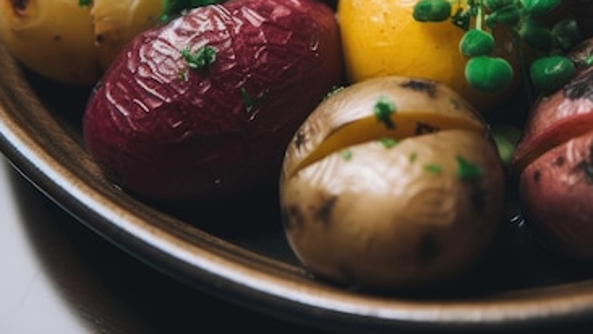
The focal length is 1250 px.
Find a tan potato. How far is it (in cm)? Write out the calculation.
Position in the image: (392, 185)
Edges: (284, 224), (496, 149)
Apparent span = √((496 − 284)² + (224 − 149)²) = 225 px
Physical span ≈ 4.8 cm
Depth = focal length × physical span ÷ apparent span = 1250 × 4.8 ÷ 225 = 26.7 cm
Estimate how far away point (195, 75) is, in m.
0.289
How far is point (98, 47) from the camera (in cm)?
32.0
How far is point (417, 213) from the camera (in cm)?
26.2
